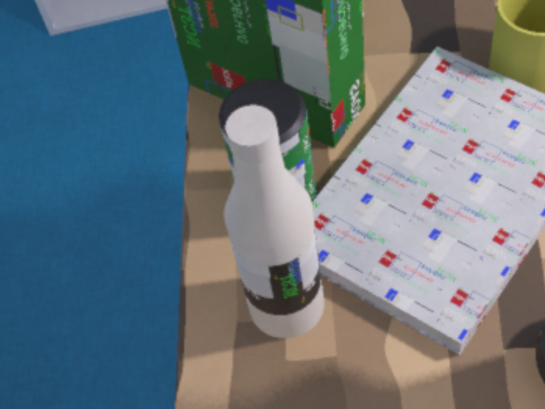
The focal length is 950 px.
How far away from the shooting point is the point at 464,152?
795mm

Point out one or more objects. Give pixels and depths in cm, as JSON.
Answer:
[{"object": "bottle", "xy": [272, 230], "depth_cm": 61.8}, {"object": "book", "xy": [450, 195], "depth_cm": 77.3}]

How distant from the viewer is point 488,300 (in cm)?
71.7

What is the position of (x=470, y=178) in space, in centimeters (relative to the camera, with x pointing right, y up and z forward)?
(16.3, 2.1, 78.0)

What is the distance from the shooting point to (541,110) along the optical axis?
81.1cm

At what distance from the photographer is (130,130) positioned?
1.951 meters

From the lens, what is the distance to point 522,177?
2.545 feet

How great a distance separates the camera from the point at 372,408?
70.2 cm

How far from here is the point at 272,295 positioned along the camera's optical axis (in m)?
0.682

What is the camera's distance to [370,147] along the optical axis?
80.8cm
